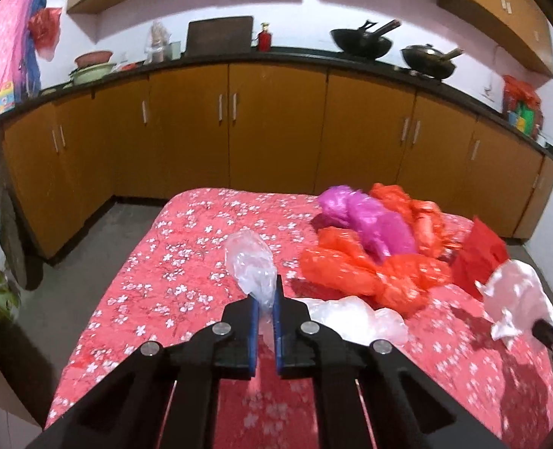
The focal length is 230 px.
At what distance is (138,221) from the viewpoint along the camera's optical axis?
1.084 m

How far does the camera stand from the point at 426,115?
753 mm

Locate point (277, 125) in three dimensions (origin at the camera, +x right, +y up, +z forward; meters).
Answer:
(0.005, 0.390, 0.864)

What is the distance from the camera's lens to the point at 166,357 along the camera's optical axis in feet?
0.196

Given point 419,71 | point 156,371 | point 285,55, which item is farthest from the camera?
point 419,71

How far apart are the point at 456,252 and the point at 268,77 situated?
0.829m

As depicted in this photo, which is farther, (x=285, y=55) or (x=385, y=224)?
(x=285, y=55)

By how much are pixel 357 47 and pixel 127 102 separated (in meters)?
1.100

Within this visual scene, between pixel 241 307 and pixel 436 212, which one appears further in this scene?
pixel 436 212

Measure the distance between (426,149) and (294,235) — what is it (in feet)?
3.042

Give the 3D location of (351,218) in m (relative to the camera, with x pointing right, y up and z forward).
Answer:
(0.076, 0.006, 0.229)

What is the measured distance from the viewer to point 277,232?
0.885 ft

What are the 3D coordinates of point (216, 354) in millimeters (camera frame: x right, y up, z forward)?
(-19, -42, 64)

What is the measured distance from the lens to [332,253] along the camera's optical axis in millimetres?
178

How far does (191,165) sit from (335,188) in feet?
2.946

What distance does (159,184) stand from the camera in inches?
42.01

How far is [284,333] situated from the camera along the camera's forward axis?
0.074 m

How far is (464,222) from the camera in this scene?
12.73 inches

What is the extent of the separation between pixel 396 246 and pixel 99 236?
128.8 centimetres

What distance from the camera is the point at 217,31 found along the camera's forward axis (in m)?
0.997

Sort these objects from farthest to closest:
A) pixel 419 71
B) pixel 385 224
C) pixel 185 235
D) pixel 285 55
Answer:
1. pixel 419 71
2. pixel 285 55
3. pixel 185 235
4. pixel 385 224

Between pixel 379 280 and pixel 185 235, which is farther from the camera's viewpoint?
pixel 185 235

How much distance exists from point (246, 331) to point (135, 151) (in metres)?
1.193
